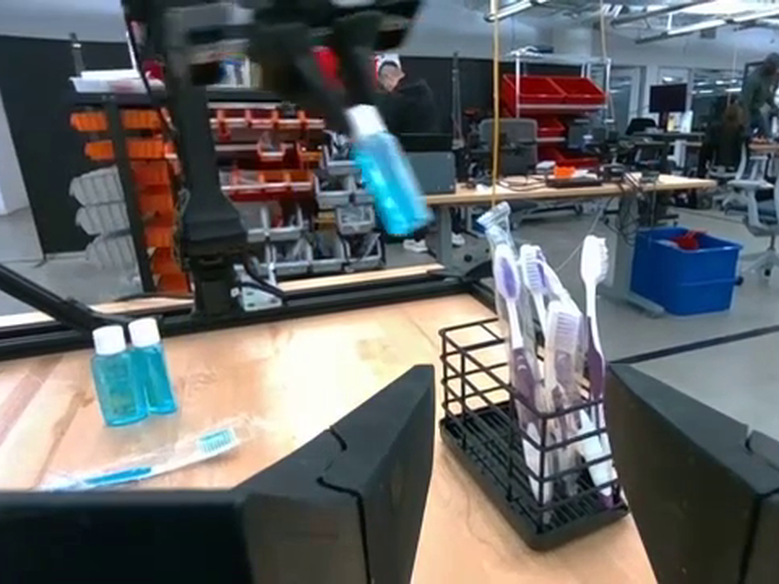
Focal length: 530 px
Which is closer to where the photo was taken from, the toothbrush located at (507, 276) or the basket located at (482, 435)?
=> Should be the toothbrush.
